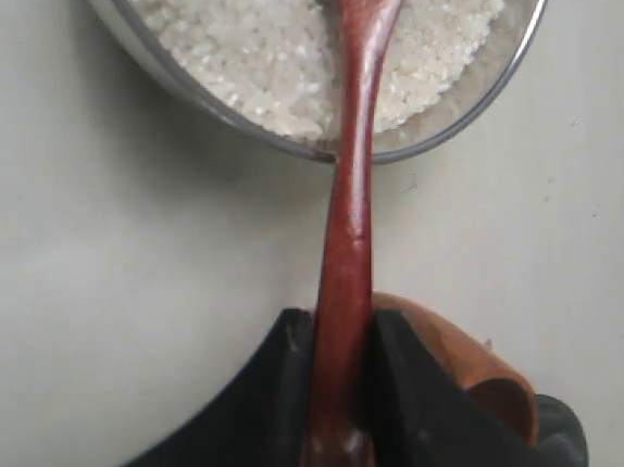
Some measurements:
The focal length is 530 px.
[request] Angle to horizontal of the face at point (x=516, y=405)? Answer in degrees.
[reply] 89
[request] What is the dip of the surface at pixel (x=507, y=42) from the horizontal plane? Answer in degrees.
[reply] 77
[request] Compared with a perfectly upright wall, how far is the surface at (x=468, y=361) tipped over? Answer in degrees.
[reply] 10
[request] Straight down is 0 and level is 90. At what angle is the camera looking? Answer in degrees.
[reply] 36
